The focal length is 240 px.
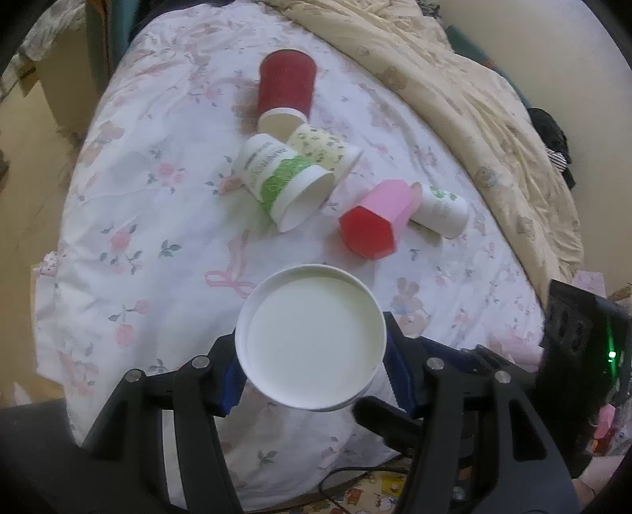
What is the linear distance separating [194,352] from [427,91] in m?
0.585

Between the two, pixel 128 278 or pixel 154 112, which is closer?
pixel 128 278

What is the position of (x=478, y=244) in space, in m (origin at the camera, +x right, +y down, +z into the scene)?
(0.292, -0.017, 0.372)

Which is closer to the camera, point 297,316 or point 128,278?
point 297,316

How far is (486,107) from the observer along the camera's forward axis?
512 millimetres

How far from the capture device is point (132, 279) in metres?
0.165

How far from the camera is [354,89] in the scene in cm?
39.3

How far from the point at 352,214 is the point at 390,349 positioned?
6.87 inches

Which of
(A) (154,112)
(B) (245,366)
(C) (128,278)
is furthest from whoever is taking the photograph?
(A) (154,112)

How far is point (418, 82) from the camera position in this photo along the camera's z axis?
0.390m

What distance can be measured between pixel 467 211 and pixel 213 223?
0.324 m

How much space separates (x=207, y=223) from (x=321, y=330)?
0.592ft

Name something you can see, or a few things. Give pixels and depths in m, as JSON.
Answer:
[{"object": "cream bear-print blanket", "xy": [474, 99], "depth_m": 0.517}]

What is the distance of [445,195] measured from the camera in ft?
0.970

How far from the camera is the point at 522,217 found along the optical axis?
0.399 metres

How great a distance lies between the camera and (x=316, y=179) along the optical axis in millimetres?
195

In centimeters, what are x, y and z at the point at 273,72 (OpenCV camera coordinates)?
(-5.6, -23.2, 24.5)

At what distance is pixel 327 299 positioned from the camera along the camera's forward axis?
0.278ft
